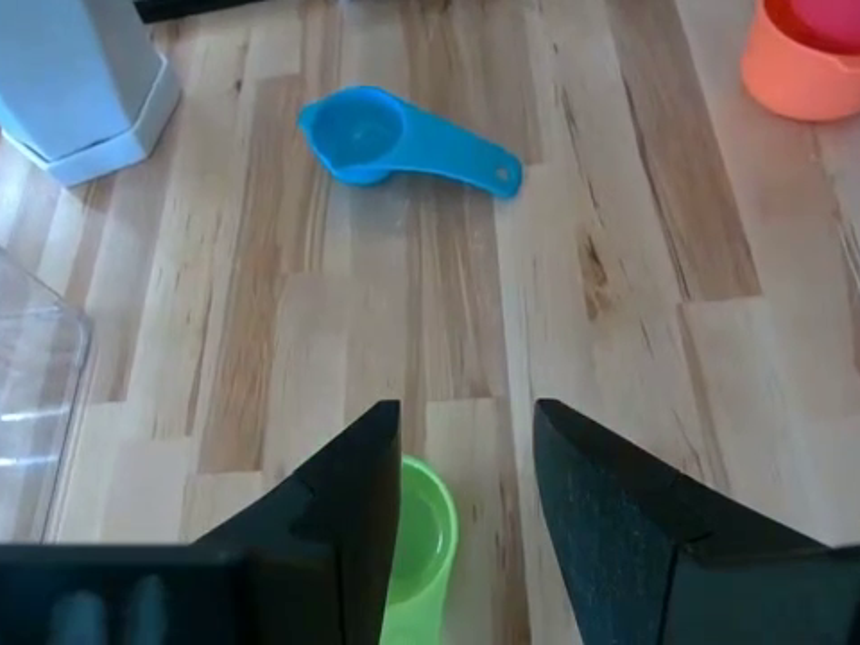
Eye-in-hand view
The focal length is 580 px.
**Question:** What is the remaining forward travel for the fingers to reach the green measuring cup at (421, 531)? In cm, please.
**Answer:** 13.0 centimeters

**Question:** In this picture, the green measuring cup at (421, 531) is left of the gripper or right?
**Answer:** left

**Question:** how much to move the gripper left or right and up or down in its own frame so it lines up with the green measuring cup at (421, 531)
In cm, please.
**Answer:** left by 1.0 centimeters, down by 13.0 centimeters

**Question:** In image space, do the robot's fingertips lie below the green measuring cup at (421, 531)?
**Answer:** no

